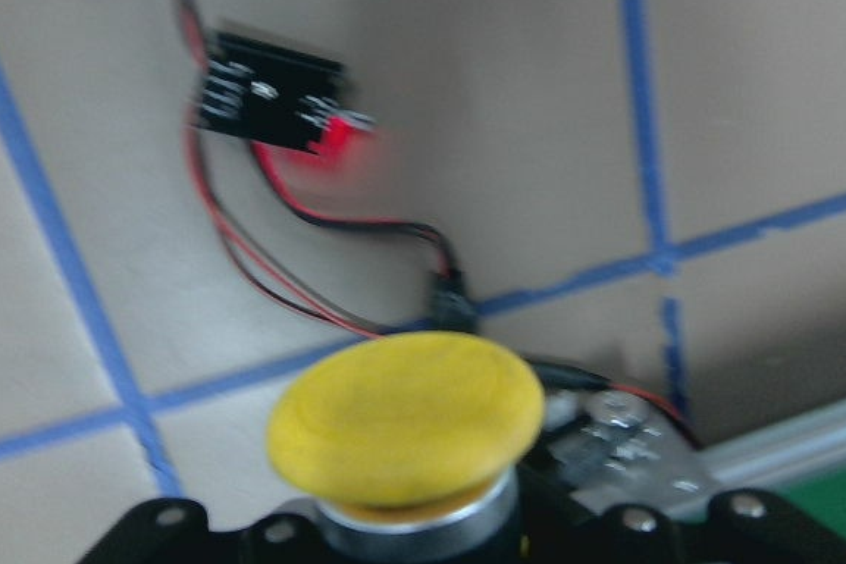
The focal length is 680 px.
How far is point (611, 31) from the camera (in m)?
0.274
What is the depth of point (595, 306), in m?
0.311
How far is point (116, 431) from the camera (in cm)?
29.7
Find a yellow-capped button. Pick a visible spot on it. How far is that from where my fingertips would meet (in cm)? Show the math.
Where the fingertips would meet: pixel (447, 461), depth ~ 16.0 cm
Yellow-capped button: pixel (414, 419), depth ~ 12.1 cm
Ahead = object depth - fingertip depth = 12.1 - 16.0 = -3.9 cm
Right of the fingertips ~ -0.9 cm
Down from the fingertips ~ -2.1 cm
Total distance = sqrt(ahead**2 + right**2 + down**2) = sqrt((-3.9)**2 + (-0.9)**2 + (-2.1)**2) = 4.5 cm
